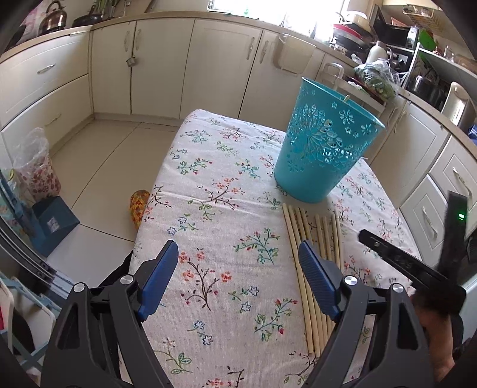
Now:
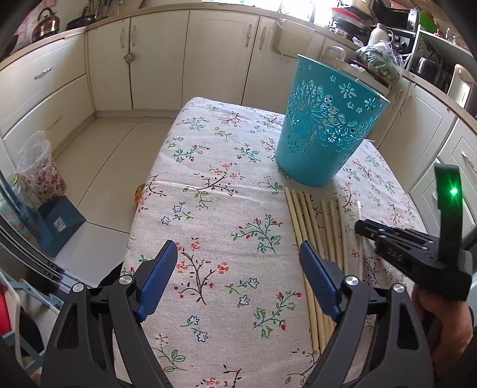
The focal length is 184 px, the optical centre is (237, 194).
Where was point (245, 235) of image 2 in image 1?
[246, 246]
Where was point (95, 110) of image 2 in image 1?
[94, 111]
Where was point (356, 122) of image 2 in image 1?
[352, 145]
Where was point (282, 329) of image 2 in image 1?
[280, 334]
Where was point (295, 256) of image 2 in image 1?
[292, 267]
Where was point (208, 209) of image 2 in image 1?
[212, 222]
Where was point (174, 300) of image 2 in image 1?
[180, 306]
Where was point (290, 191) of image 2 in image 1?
[287, 207]
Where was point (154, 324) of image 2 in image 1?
[161, 328]
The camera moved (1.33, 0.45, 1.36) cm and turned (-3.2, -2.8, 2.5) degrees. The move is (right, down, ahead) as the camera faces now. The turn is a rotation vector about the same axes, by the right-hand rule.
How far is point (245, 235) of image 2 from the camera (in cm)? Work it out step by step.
In image 1: (246, 246)
Lens distortion: small
Without the rotation = (246, 246) rotated by (3.2, 2.8, -2.5) degrees = (257, 235)
Parallax in x = 257 - 245 = 12 px
Pixels from centre = 257 - 237 = 20 px
Depth = (focal length * move right - pixels from centre * move ahead) / parallax = (184 * 1.33 - 20 * 1.36) / 12 = (244.72 - 27.2) / 12 = 217.52 / 12 = 18.1 cm
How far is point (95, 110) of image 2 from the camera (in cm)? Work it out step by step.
In image 1: (94, 111)
Lens distortion: too large to triangulate
Depth: about 97.5 cm
